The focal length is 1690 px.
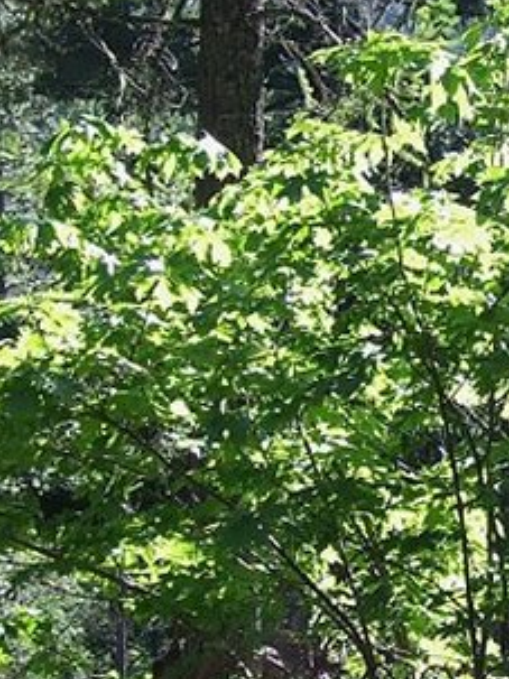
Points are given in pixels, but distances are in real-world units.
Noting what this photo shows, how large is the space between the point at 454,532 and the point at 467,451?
39 cm

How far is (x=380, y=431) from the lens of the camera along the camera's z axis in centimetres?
698

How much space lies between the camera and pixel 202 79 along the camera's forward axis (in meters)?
11.1

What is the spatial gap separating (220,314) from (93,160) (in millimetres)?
1059

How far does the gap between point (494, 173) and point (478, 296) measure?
1.59 ft

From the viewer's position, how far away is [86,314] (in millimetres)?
6856

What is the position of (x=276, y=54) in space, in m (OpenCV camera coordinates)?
(0.20, -2.59, 15.70)

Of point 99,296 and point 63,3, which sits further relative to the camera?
point 63,3

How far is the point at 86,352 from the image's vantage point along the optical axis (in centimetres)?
669

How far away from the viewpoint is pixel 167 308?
6.72 meters

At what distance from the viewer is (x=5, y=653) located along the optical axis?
835 centimetres

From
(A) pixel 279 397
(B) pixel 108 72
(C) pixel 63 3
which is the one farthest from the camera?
(B) pixel 108 72

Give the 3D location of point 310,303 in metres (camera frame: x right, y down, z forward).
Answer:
(0.23, -0.14, 6.86)

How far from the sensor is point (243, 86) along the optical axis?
1099 centimetres

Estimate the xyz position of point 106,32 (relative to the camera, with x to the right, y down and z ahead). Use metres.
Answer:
(-1.44, -2.97, 16.67)

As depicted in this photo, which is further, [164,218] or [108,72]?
[108,72]

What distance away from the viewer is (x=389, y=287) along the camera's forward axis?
6.68m

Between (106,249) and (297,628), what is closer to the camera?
(106,249)

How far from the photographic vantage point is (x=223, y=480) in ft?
23.0

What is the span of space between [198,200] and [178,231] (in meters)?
3.09

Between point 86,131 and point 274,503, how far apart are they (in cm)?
180

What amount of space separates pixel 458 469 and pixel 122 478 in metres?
1.46

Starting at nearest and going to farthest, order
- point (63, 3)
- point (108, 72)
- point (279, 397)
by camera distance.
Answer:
point (279, 397) → point (63, 3) → point (108, 72)
